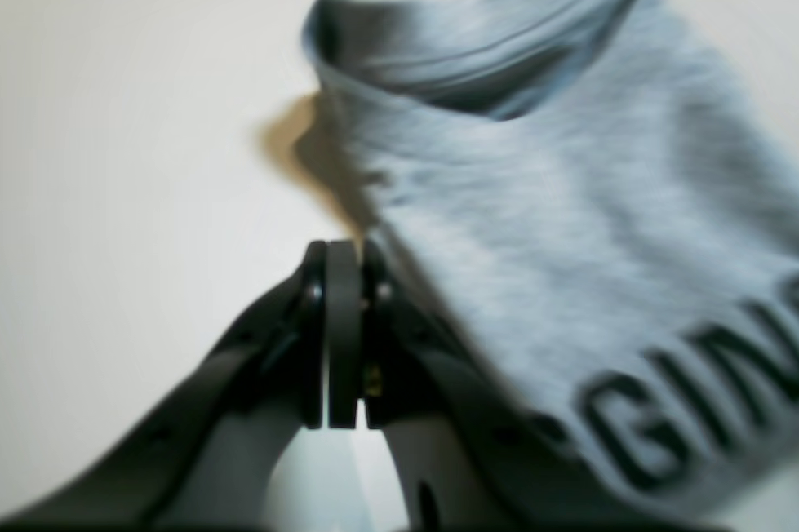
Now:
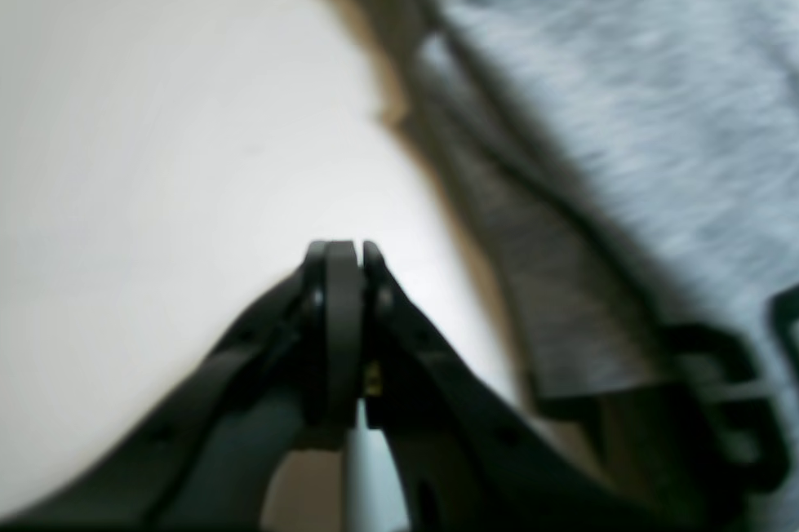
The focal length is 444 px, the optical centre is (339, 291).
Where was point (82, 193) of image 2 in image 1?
[160, 310]
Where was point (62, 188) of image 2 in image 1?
[147, 309]
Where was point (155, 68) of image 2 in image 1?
[197, 222]
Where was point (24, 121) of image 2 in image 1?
[119, 269]
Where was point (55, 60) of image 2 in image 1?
[134, 227]
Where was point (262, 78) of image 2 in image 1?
[266, 216]
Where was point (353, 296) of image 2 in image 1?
on the gripper
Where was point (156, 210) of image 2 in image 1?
[208, 313]
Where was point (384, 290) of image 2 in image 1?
on the gripper
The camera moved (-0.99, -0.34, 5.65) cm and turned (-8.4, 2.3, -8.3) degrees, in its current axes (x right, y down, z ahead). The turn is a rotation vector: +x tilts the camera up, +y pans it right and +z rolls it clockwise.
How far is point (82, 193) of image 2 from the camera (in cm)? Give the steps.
Same point in image 1: (160, 310)
Lens distortion: small
Corrected for the turn = (160, 310) rotated by (8.4, -2.3, 8.3) degrees = (141, 217)
Shift in x = 141 - 82 = 59 px
Pixels from centre = 141 - 339 = -198 px
Depth = (focal length × move right - pixels from centre × move ahead) / shift = (444 × (-0.99) - (-198) × 5.65) / 59 = (-439.56 - (-1118.7)) / 59 = 679.14 / 59 = 11.5 cm
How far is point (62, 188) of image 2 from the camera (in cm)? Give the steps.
Same point in image 1: (147, 309)
Lens distortion: small
Corrected for the turn = (147, 309) rotated by (8.4, -2.3, 8.3) degrees = (128, 214)
Shift in x = 128 - 62 = 66 px
Pixels from centre = 128 - 339 = -211 px
Depth = (focal length × move right - pixels from centre × move ahead) / shift = (444 × (-0.99) - (-211) × 5.65) / 66 = (-439.56 - (-1192.15)) / 66 = 752.59 / 66 = 11.4 cm
